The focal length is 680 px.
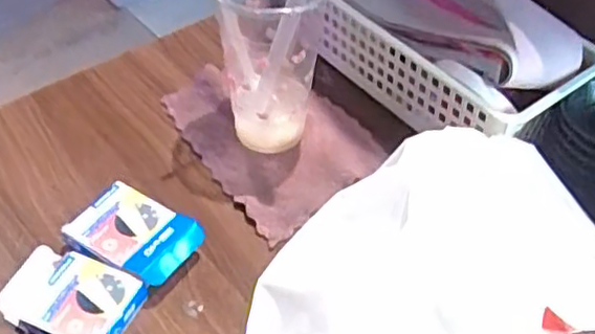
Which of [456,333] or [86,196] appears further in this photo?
[86,196]

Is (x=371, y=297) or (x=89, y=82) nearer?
(x=371, y=297)

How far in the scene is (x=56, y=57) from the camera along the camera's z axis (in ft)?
5.302

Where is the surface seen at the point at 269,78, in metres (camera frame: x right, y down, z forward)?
(-0.022, -0.070, 0.543)

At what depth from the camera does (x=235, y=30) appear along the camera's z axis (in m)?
0.493

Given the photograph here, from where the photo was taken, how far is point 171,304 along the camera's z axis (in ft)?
1.556

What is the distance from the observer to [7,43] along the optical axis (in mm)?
1611

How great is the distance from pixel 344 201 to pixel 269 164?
0.093 m

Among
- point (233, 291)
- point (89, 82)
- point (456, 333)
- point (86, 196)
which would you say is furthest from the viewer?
point (89, 82)

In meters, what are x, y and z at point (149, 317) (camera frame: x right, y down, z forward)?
(-0.102, 0.104, 0.467)

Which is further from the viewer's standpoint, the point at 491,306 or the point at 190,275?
the point at 190,275

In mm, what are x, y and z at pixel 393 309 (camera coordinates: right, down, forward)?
(63, 94, 443)

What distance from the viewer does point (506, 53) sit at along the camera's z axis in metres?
0.500

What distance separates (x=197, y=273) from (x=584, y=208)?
11.17 inches

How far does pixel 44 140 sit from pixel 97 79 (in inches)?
3.26

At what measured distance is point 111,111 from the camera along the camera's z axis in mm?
603

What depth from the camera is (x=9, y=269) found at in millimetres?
490

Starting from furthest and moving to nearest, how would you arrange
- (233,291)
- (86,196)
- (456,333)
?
(86,196), (233,291), (456,333)

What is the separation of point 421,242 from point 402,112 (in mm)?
163

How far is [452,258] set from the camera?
0.454 metres

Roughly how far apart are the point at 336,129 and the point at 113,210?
0.204 m

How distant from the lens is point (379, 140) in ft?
1.898
